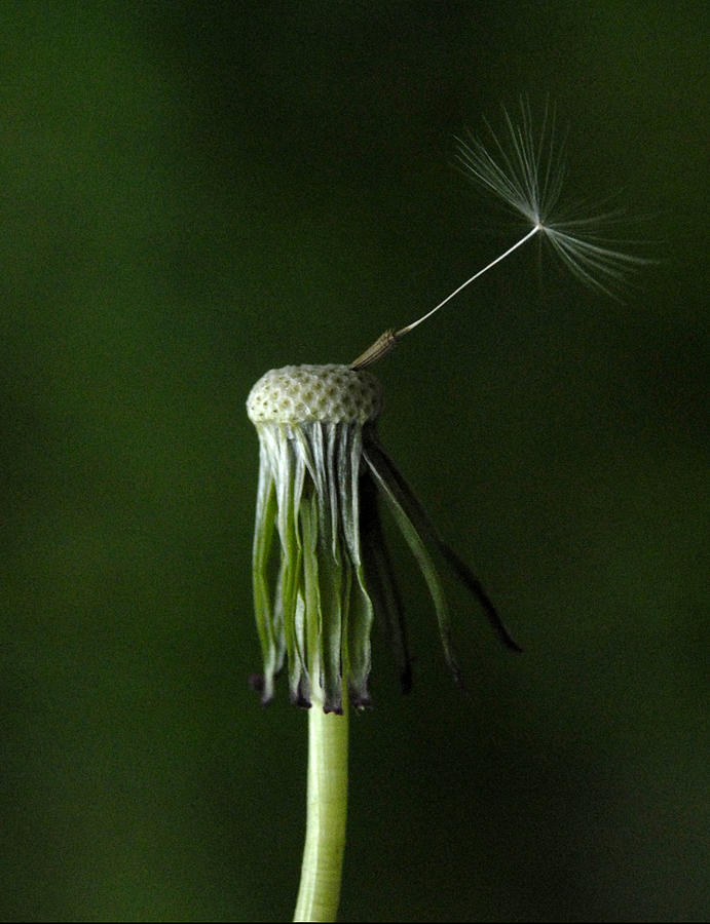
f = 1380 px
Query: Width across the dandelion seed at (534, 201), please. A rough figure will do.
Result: 1 centimeter.
